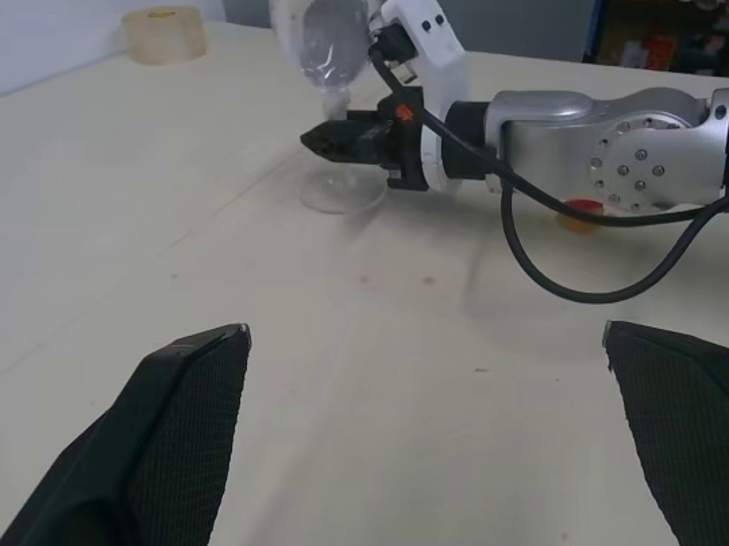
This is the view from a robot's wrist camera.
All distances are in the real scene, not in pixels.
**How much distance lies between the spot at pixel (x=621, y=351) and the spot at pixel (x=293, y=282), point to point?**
Just about 26.9 centimetres.

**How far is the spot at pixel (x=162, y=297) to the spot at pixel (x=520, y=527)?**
About 25.0 centimetres apart.

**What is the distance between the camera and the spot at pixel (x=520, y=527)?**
Maybe 21.0 centimetres.

